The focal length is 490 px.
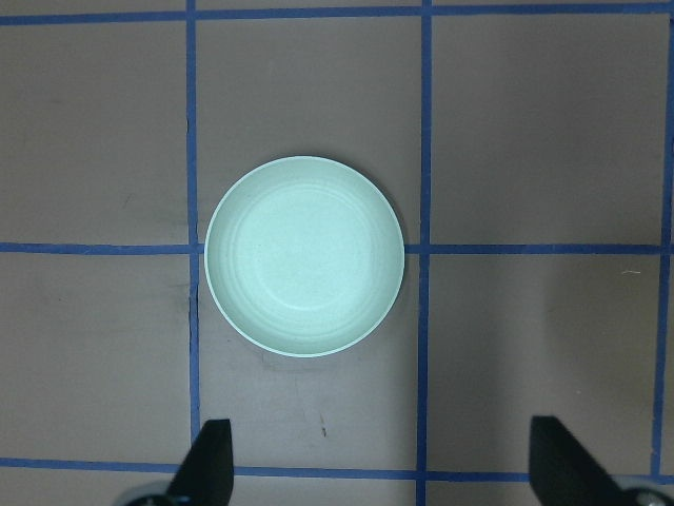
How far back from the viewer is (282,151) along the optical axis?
1.663 feet

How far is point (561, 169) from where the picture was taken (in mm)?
494

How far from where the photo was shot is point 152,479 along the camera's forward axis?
20.95 inches

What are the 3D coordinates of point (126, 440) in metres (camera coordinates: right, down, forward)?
(-0.235, 0.205, 0.531)

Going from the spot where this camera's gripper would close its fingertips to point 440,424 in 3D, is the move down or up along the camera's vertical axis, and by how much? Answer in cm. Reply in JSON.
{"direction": "down", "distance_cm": 12.3}

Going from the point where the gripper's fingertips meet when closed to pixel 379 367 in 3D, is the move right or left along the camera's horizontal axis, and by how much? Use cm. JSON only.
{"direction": "right", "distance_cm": 2.8}

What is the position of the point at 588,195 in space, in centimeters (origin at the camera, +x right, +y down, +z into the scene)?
(25.0, -5.7, 49.4)

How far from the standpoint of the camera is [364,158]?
19.80 inches

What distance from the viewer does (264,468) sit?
525 millimetres

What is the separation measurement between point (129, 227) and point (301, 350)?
226 mm

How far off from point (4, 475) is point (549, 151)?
68.6cm

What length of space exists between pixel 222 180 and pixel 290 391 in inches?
9.22

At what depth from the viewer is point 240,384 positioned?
1.711 feet

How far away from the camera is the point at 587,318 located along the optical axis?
0.500 meters

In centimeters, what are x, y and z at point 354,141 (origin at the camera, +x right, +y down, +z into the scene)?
(1.3, -11.4, 50.3)

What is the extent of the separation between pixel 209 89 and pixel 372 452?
0.420m

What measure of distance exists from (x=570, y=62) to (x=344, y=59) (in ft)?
0.744

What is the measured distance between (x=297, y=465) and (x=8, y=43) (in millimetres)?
546

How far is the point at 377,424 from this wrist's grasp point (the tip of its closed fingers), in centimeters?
37.8

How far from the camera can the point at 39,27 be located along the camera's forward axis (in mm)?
513

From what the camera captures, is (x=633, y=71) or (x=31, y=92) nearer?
(x=633, y=71)

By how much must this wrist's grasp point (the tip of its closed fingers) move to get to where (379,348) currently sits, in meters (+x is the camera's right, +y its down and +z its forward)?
(0.028, 0.043, 0.351)

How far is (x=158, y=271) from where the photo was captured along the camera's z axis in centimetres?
52.0
